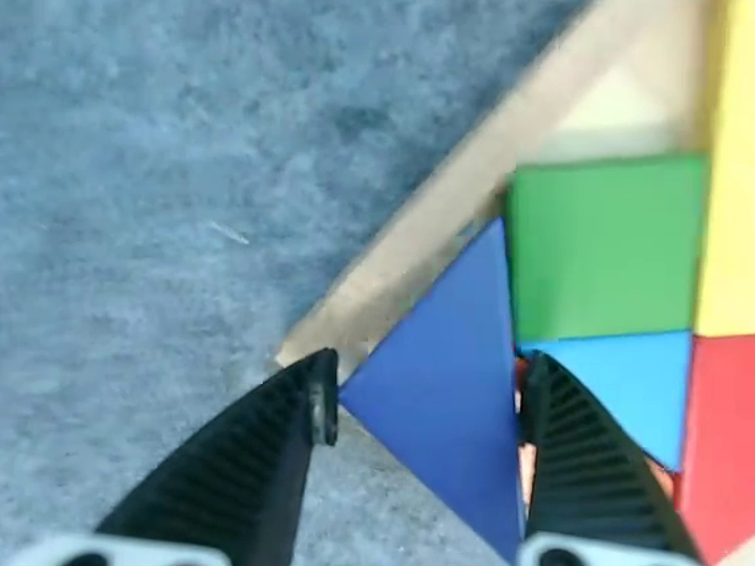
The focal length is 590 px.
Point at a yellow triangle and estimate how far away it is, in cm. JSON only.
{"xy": [745, 283], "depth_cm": 11.7}
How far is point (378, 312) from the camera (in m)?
0.12
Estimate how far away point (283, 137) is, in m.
0.12
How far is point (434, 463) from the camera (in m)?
0.11
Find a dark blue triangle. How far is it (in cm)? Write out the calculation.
Position in the image: (430, 392)
Endpoints: (341, 400), (513, 389)
Size in the image = √((513 - 341)² + (400 - 389)²) = 172 px
Real size ≈ 3.2 cm
Depth = focal length × real size / size in the image = 590 × 3.2 / 172 = 11.0 cm
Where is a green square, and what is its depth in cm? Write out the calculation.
Position in the image: (607, 231)
Endpoints: (605, 159), (616, 334)
Size in the image = √((616 - 605)² + (334 - 159)²) = 175 px
Real size ≈ 3.5 cm
Depth = focal length × real size / size in the image = 590 × 3.5 / 175 = 11.8 cm
